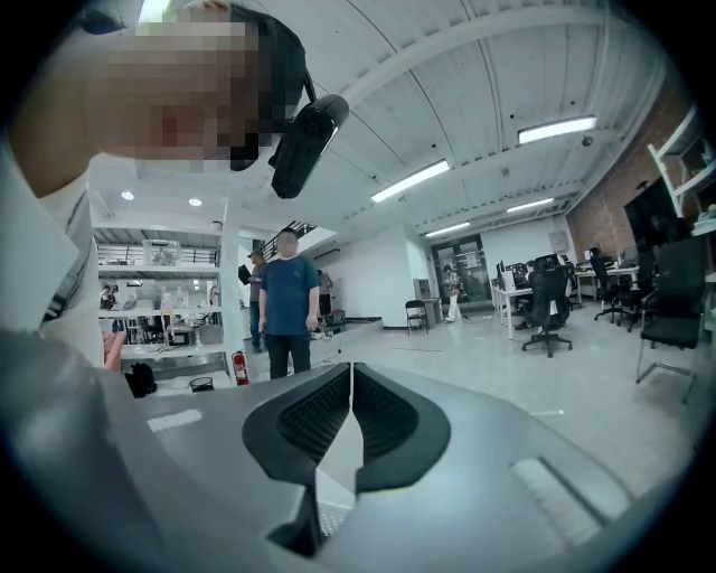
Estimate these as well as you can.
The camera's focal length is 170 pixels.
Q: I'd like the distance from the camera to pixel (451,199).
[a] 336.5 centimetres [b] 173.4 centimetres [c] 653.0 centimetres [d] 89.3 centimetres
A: a
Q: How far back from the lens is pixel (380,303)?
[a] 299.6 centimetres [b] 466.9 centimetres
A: b
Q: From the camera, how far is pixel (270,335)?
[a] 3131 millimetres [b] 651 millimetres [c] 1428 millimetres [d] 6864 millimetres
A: c
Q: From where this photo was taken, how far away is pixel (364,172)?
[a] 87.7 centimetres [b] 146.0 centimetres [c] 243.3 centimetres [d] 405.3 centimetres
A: c
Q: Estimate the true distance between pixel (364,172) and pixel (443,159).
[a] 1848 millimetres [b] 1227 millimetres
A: b
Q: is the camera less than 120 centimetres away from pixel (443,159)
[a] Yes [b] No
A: b
